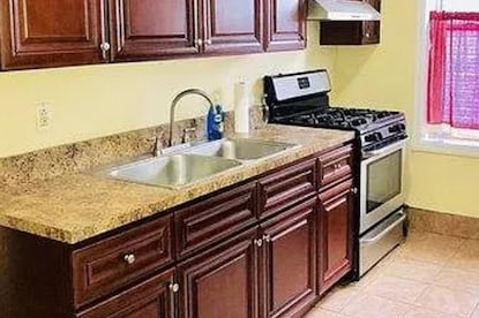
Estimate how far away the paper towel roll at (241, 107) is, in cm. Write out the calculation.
Opposite edges: (242, 80), (242, 134)
Real size ≈ 30.2 cm
Apparent size = 134 − 80 = 54 px
Focal length ≈ 600 px
Depth = focal length × real size / apparent size = 600 × 30.2 / 54 = 335.6 cm
